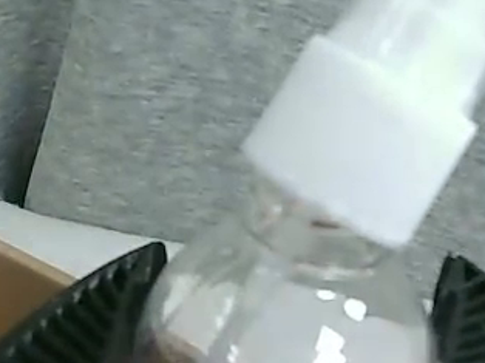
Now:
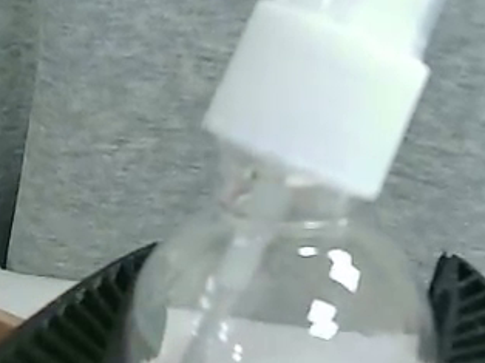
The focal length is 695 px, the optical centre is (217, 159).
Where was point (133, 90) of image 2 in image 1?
[179, 35]
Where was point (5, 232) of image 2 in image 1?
[24, 170]
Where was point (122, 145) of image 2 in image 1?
[161, 92]
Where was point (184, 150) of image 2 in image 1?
[226, 104]
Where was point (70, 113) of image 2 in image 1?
[108, 54]
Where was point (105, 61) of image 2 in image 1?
[152, 1]
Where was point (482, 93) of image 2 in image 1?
out of view
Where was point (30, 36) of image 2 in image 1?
out of view
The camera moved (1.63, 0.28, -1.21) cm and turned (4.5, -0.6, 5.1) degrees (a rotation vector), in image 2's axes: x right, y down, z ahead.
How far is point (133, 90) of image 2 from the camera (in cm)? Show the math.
Match in image 1: (179, 35)
Lens distortion: small
Without the rotation = (179, 35) rotated by (-4.5, 0.6, -5.1) degrees = (178, 94)
Shift in x = 178 - 133 = 45 px
Pixels from centre = 178 - 217 = -39 px
Depth = (focal length * move right - pixels from centre * move ahead) / shift = (695 * 1.63 - (-39) * (-1.21)) / 45 = (1132.85 - 47.19) / 45 = 1085.66 / 45 = 24.1 cm
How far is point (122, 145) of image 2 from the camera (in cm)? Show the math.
Match in image 1: (161, 92)
Lens distortion: small
Without the rotation = (161, 92) rotated by (-4.5, 0.6, -5.1) degrees = (165, 152)
Shift in x = 165 - 122 = 43 px
Pixels from centre = 165 - 217 = -52 px
Depth = (focal length * move right - pixels from centre * move ahead) / shift = (695 * 1.63 - (-52) * (-1.21)) / 43 = (1132.85 - 62.92) / 43 = 1069.93 / 43 = 24.9 cm
